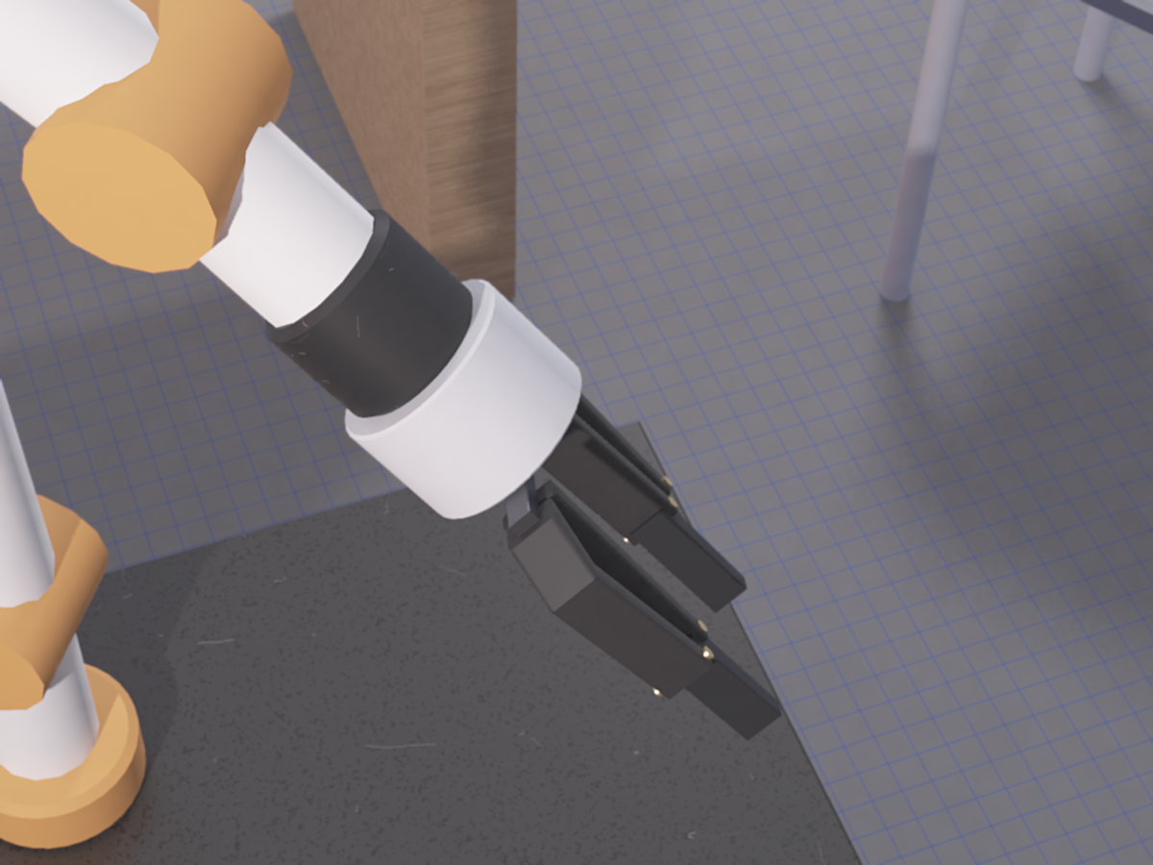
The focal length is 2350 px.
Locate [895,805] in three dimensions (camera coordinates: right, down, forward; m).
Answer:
(0.256, 0.300, 1.886)

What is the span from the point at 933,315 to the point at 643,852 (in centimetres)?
122.9

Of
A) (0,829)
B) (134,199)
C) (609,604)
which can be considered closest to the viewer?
(134,199)

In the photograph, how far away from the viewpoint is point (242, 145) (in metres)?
0.716

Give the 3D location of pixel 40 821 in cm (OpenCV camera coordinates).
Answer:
(-23.5, 17.0, 103.0)

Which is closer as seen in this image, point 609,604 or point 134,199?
point 134,199

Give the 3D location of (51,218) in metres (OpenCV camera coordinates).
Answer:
(-0.162, -0.066, 0.724)

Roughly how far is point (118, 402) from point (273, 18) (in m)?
0.524

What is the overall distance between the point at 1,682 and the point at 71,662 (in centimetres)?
4.5

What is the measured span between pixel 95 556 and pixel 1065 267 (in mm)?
1459

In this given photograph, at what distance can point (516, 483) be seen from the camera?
30.18 inches

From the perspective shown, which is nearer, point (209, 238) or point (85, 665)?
point (209, 238)

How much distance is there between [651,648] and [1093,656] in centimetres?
128.3

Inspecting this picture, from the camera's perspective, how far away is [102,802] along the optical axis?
3.409ft

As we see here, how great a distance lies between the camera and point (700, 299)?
7.274 ft

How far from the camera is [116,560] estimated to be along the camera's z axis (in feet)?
6.611

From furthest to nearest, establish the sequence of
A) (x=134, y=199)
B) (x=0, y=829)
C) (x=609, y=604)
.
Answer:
1. (x=0, y=829)
2. (x=609, y=604)
3. (x=134, y=199)

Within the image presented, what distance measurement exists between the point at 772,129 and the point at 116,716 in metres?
1.432

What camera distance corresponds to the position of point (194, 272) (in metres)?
2.222

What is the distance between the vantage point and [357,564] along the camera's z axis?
1153mm

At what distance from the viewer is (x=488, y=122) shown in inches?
79.42

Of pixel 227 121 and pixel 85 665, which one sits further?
pixel 85 665

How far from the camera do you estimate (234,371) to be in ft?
7.049
